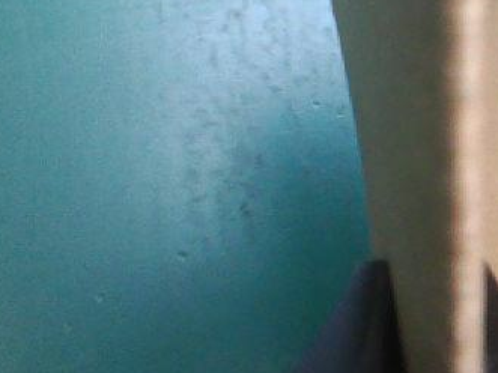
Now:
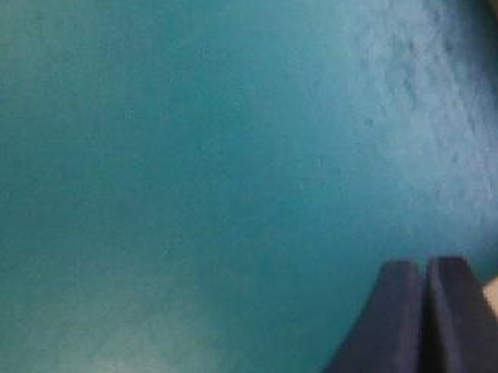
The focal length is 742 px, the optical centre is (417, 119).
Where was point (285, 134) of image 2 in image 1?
[56, 252]
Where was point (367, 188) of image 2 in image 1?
[158, 343]
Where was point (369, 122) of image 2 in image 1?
[179, 253]
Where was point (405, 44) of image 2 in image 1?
[248, 158]
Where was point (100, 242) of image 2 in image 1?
out of view
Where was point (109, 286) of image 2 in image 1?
out of view
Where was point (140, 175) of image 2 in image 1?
out of view
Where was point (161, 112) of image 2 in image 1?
out of view
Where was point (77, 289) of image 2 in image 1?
out of view
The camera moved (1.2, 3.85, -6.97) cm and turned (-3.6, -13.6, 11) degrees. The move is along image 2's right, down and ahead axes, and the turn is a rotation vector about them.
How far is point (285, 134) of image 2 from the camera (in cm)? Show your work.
Same point in image 1: (56, 252)
Lens distortion: small
Corrected for the turn = (56, 252) rotated by (3.6, 13.6, -11) degrees = (280, 241)
Shift in y = 241 - 134 = 107 px
Pixels from centre = 241 - 119 = 122 px
Depth = (focal length · move down - pixels from centre · move ahead) / shift = (742 · 3.85 - 122 · (-6.97)) / 107 = (2856.7 - (-850.34)) / 107 = 3707.04 / 107 = 34.6 cm
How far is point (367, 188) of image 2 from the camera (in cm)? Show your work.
Same point in image 1: (158, 343)
Lens distortion: small
Corrected for the turn = (158, 343) rotated by (3.6, 13.6, -11) degrees = (385, 310)
Shift in y = 310 - 188 = 122 px
Pixels from centre = 310 - 119 = 191 px
Depth = (focal length · move down - pixels from centre · move ahead) / shift = (742 · 3.85 - 191 · (-6.97)) / 122 = (2856.7 - (-1331.27)) / 122 = 4187.97 / 122 = 34.3 cm
